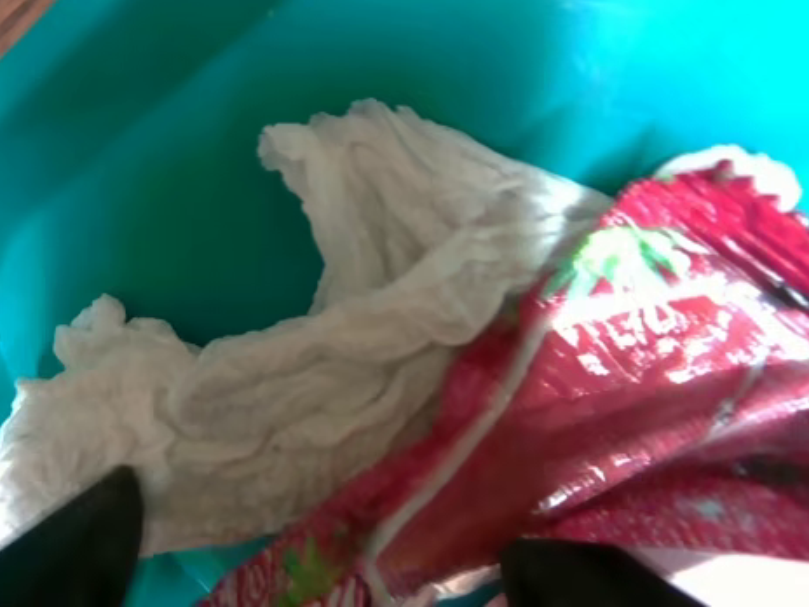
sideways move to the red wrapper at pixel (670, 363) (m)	0.043 to the right
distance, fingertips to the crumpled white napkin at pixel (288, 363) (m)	0.025
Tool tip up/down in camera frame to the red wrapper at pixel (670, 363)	up
